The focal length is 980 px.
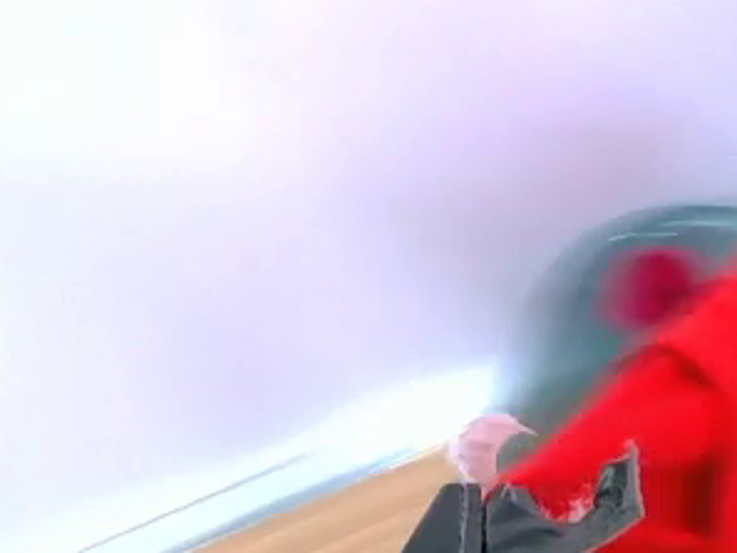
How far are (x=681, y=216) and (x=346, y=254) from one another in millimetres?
183

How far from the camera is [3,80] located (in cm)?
36.4

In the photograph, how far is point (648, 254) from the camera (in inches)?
19.74

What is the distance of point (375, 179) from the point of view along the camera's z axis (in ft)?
1.477

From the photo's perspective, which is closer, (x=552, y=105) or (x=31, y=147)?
(x=31, y=147)

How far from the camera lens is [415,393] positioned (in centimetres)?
58.9

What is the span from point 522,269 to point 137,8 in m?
0.254

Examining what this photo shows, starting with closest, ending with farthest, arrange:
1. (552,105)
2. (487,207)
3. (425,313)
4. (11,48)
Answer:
(11,48), (552,105), (487,207), (425,313)

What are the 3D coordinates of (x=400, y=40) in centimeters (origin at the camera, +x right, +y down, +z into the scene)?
(1.4, -9.2, 39.7)

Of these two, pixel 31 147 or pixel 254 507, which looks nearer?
pixel 31 147

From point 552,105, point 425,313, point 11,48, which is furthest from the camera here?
point 425,313

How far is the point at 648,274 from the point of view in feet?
1.645

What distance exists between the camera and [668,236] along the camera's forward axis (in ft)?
1.674

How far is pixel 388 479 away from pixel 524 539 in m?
0.466

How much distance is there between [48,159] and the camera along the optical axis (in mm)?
394

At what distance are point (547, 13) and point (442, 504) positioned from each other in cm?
31.3

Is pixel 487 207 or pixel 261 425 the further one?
pixel 261 425

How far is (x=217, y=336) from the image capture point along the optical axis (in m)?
0.501

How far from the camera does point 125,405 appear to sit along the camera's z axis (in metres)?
0.522

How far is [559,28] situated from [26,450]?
1.121 feet

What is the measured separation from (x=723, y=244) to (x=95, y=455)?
0.359 m

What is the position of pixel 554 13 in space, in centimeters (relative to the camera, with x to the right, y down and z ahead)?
(7.7, -10.7, 40.7)

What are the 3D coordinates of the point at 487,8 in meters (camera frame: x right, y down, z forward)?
(0.048, -0.105, 0.395)
